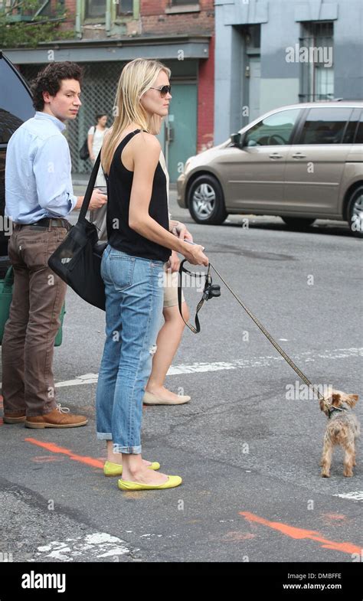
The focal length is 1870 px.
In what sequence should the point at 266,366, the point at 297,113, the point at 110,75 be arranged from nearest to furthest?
the point at 266,366 < the point at 297,113 < the point at 110,75

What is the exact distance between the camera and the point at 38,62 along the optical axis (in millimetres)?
51614

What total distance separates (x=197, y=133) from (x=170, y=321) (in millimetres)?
34891

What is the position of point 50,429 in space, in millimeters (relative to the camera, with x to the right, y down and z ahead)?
(-746, 735, 10675)

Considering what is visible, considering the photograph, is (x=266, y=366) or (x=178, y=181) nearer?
(x=266, y=366)

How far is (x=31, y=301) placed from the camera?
10596 millimetres

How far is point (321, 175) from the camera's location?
27455 millimetres

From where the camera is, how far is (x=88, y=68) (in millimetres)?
50295

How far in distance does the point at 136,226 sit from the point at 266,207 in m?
20.5

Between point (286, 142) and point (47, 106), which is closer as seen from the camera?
point (47, 106)

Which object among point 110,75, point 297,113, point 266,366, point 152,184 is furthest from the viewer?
point 110,75

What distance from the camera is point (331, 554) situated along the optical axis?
7365 mm

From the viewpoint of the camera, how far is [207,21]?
45.8m

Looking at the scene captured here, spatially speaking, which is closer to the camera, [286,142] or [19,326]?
[19,326]

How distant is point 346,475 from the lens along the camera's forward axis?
9231 millimetres

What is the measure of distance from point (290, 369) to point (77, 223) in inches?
178

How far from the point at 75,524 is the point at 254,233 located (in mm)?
20306

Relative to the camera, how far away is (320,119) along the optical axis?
91.3ft

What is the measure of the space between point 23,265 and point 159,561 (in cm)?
365

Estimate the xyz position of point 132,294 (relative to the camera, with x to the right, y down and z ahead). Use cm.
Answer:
(-23, -3, 861)

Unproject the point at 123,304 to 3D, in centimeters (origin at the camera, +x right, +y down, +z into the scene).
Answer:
(-27, 2, 869)

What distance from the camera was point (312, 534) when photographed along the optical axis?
775cm

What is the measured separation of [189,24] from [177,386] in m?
34.8
